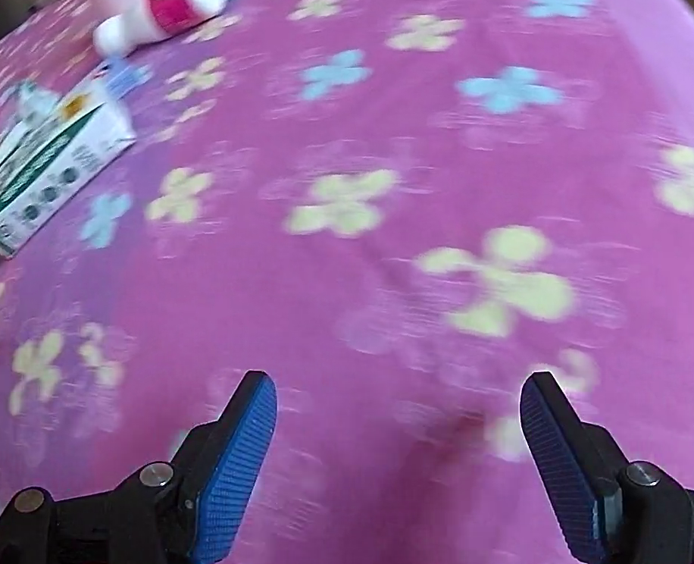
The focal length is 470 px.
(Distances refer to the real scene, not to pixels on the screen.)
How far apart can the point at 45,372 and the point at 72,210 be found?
105mm

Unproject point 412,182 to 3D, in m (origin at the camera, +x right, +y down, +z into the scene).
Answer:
(0.026, -0.039, 0.181)

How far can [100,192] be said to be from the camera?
0.808 ft

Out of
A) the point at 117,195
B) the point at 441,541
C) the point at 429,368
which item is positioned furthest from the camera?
the point at 117,195

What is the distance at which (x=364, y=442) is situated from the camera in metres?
0.138

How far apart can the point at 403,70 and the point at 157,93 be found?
0.173 m

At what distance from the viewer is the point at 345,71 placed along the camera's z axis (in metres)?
0.231

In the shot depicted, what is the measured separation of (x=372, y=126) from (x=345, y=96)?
3.0cm

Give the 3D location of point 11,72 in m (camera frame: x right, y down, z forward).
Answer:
(-0.499, -0.293, 0.500)

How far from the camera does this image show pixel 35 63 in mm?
465

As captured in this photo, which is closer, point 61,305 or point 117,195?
point 61,305

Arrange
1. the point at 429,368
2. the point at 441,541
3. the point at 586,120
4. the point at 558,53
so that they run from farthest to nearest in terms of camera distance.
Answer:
the point at 558,53, the point at 586,120, the point at 429,368, the point at 441,541

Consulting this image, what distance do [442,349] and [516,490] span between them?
50 millimetres

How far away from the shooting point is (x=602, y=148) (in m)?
0.163

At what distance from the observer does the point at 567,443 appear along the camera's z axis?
0.081 metres

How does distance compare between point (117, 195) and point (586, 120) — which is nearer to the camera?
point (586, 120)

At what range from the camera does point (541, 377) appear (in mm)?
106

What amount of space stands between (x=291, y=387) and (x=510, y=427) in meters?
0.072

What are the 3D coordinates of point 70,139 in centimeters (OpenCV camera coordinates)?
(-16.2, -8.0, 22.8)

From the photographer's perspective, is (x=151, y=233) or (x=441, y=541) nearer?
(x=441, y=541)

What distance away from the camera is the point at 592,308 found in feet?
0.445

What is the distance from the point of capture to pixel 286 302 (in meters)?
0.171

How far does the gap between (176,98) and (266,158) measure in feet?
0.364
